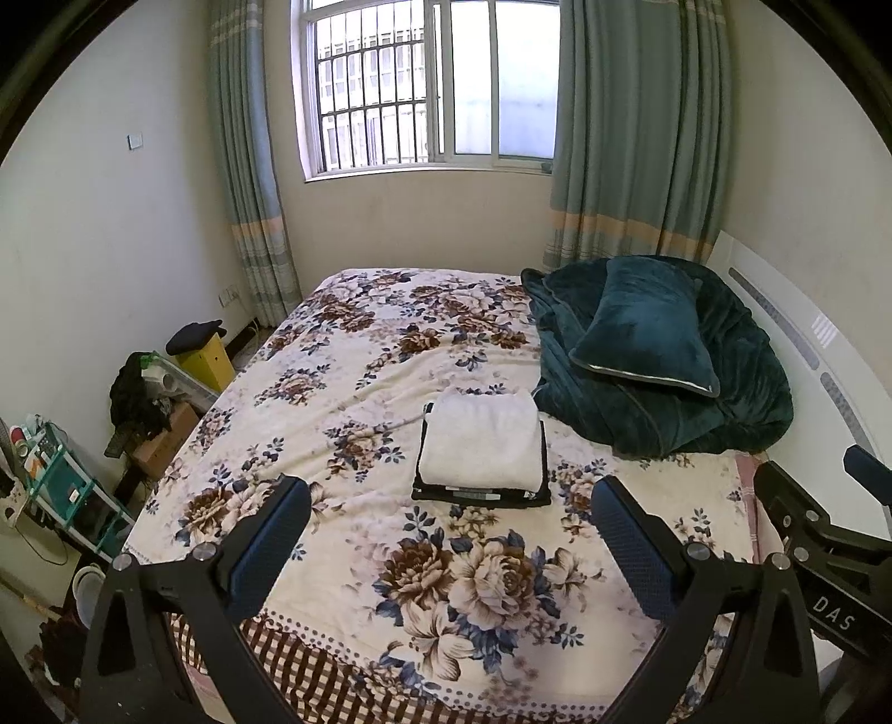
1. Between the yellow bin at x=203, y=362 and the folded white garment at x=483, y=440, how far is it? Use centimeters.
Somewhere around 160.3 centimeters.
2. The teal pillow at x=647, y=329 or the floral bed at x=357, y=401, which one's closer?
Going with the teal pillow.
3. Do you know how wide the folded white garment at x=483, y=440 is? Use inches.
I'd put it at 9.8 inches.
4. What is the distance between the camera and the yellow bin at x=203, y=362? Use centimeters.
About 149.6 centimeters.
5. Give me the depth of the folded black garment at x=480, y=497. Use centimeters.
I'd say 70.2 centimeters.
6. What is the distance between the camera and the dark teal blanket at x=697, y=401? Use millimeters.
That's 711 millimeters.
